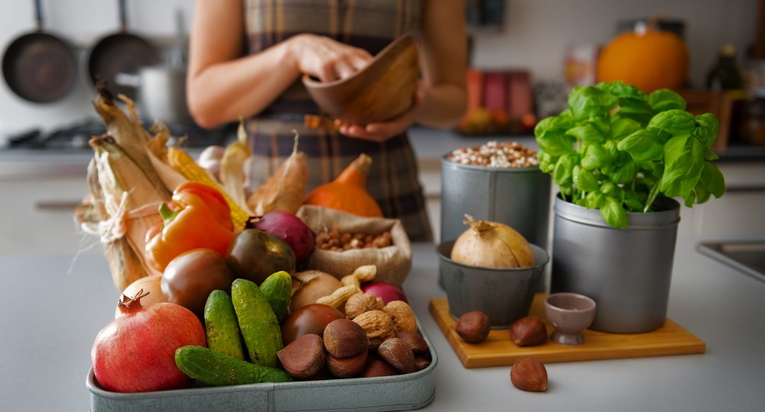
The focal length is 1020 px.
5 centimeters wide hole, the pomegranate at 144,346 pass or not
Return a boolean.
false
the cucumber at 224,368, width
2.8 centimeters
How long is the burlap sack of nuts at 353,257?
14.2 centimeters
Between the cucumber at 224,368 and the gray metal bucket at 616,263, which is further from where the shot was taken?
the gray metal bucket
Which one is deeper in the image, the pomegranate at 144,346 or the burlap sack of nuts at 353,257?
the burlap sack of nuts
